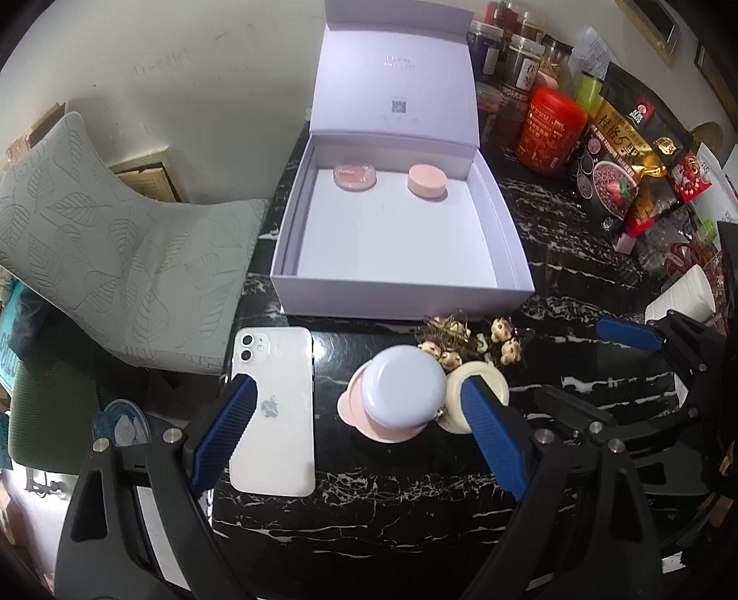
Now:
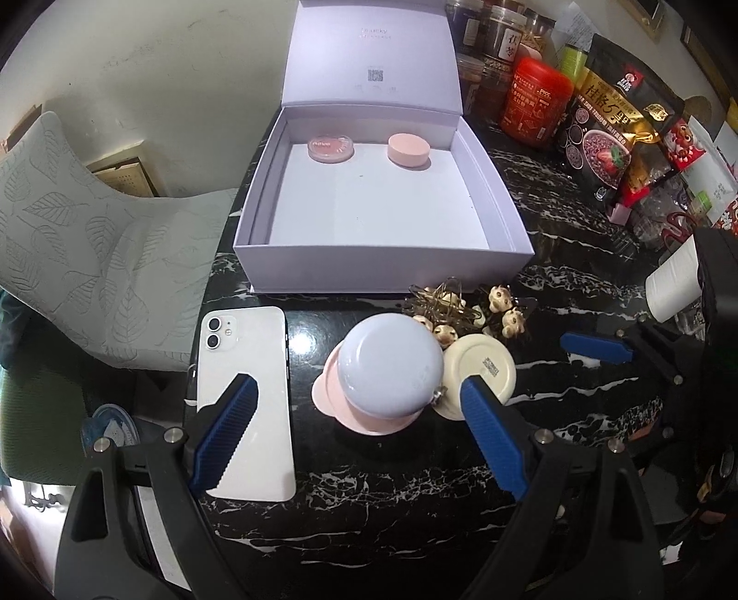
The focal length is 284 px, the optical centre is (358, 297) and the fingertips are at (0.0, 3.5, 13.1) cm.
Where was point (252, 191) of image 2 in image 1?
[285, 220]
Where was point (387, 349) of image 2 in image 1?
[401, 374]
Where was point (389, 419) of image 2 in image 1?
[400, 430]
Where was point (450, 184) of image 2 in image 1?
[464, 216]
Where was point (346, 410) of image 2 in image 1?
[364, 421]
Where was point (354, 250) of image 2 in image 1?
[377, 286]
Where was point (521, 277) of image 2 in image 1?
[524, 307]
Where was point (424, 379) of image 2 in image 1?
[430, 399]
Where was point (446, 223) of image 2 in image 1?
[458, 257]
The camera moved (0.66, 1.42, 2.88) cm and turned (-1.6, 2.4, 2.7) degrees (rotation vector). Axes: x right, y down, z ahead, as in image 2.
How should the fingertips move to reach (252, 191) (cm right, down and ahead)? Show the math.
Same point in image 1: (285, 220)
Lens distortion: too large to triangulate
Depth by eye ≈ 19.4 cm
Right of the camera ≈ -8.1 cm
Down from the camera ≈ -8.0 cm
Offset = (right, down, depth) - fingertips = (-8.1, -8.0, 19.4) - (0.0, 3.5, 13.1) = (-8.1, -11.5, 6.3) cm
If I closed now, would that point be between the fingertips? no
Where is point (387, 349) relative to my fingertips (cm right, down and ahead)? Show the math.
Same point in image 1: (401, 374)
Lens distortion: too large to triangulate
Depth by eye ≈ 11.8 cm
Right of the camera = (x - centre x) * depth / focal length = (387 - 358) * 11.8 / 284 = 1.2 cm
Down from the camera = (y - centre y) * depth / focal length = (349 - 297) * 11.8 / 284 = 2.2 cm
Offset = (right, down, depth) - fingertips = (1.2, 2.2, 11.8) - (0.0, 3.5, 13.1) = (1.2, -1.3, -1.3) cm
If I closed now, would that point be between the fingertips? maybe
